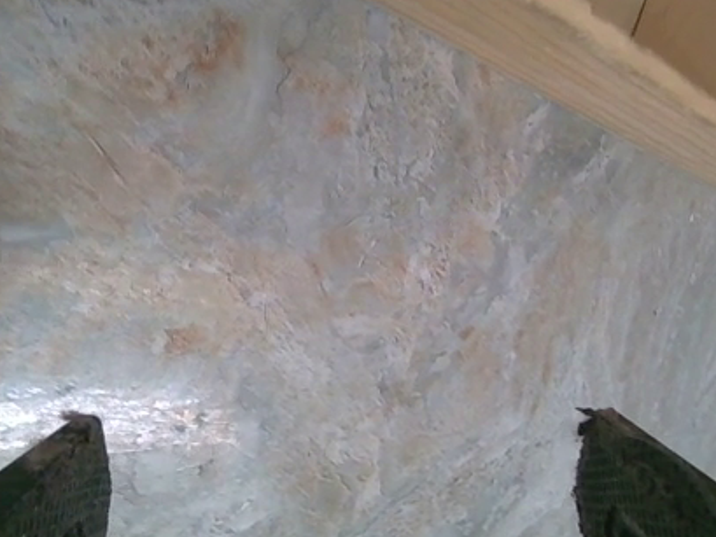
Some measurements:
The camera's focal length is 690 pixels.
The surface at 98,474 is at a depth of 9.5 centimetres.
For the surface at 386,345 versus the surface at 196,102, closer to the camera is the surface at 196,102.
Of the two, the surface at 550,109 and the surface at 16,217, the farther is the surface at 550,109.
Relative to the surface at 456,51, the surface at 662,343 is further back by 12.0 centimetres.
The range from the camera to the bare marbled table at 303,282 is 16.5 centimetres.
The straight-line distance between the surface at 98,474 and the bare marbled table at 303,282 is 7.8 centimetres.
